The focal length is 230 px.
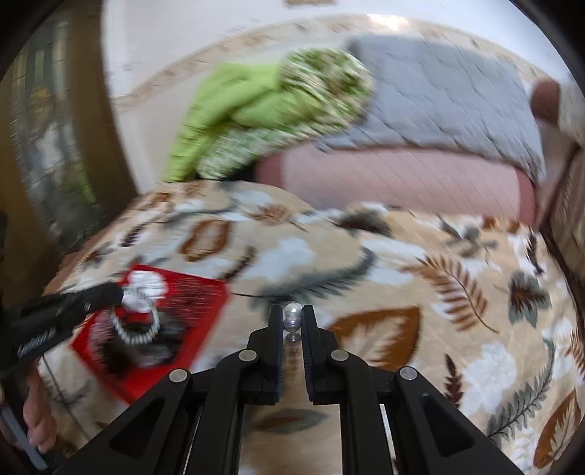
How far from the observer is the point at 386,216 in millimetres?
427

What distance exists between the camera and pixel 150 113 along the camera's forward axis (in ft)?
2.60

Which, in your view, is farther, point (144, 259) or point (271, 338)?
point (144, 259)

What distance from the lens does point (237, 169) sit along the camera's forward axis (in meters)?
0.59

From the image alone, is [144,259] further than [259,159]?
No

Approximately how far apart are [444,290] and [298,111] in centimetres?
46.6

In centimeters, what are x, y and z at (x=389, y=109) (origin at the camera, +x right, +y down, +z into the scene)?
(22.3, -31.7, 38.3)

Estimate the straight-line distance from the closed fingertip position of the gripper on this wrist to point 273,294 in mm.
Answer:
221

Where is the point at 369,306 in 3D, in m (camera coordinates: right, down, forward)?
(0.117, 0.077, 0.303)

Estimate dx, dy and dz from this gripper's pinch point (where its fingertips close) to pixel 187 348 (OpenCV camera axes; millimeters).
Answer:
(-129, 84, 117)

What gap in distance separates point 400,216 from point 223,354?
0.41m

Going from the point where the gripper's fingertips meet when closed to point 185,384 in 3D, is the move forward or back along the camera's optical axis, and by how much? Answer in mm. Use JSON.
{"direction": "back", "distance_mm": 69}

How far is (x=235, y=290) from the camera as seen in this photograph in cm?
36.4

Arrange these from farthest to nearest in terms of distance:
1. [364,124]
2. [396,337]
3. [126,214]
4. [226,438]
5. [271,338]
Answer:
1. [126,214]
2. [364,124]
3. [396,337]
4. [271,338]
5. [226,438]

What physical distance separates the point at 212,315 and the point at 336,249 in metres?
0.24

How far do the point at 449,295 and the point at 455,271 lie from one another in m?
0.06

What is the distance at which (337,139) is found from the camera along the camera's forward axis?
0.46 metres

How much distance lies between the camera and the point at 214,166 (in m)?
0.62

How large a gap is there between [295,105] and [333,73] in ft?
0.40

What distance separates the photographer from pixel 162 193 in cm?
66.7

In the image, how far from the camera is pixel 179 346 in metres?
0.25

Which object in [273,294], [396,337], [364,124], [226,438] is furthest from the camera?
[364,124]

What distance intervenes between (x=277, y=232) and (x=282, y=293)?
0.431 feet

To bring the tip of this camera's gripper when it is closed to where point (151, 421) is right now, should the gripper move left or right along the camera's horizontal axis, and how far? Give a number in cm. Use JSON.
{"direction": "left", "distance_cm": 4.6}

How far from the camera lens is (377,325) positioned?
279 millimetres

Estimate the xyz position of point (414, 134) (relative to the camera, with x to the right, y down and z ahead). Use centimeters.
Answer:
(27.8, -26.1, 38.6)

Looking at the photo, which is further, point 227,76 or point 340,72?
point 227,76
